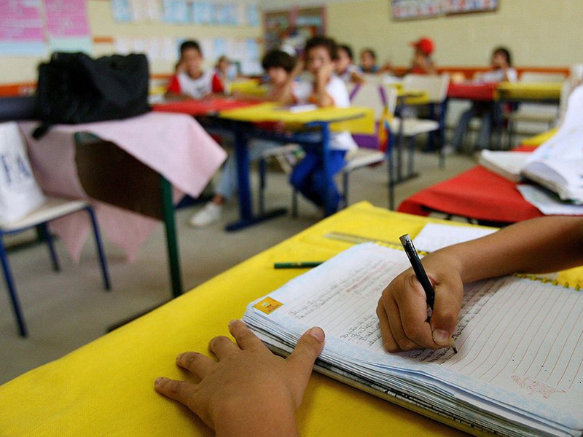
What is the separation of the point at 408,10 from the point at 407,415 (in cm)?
699

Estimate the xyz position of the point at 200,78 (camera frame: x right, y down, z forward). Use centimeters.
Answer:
(-80, -125, 430)

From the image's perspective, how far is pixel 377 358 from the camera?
446mm

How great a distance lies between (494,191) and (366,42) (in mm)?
6680

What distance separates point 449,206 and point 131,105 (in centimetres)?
137

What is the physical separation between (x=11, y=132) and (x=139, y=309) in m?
0.83

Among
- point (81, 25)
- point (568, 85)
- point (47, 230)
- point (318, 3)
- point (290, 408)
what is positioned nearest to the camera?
point (290, 408)

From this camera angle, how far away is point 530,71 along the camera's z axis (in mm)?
5659

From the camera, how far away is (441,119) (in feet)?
15.5

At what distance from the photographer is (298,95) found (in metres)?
3.30

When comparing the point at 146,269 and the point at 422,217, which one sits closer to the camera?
the point at 422,217

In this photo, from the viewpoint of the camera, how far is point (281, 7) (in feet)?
25.2

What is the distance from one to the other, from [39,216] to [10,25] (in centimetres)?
443

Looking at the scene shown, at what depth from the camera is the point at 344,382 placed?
45cm

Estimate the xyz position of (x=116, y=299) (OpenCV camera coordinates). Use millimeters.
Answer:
(-767, 359, 2153)

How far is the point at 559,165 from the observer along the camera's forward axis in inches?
41.4

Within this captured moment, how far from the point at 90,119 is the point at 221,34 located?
5.98 metres

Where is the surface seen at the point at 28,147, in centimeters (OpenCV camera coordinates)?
(-99, -27, 187)

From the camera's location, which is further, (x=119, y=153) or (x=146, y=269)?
(x=146, y=269)

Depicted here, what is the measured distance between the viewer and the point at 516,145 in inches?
210

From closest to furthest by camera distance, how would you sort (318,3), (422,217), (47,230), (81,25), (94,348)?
(94,348), (422,217), (47,230), (81,25), (318,3)

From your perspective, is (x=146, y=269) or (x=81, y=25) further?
(x=81, y=25)

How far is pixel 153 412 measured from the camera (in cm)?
43
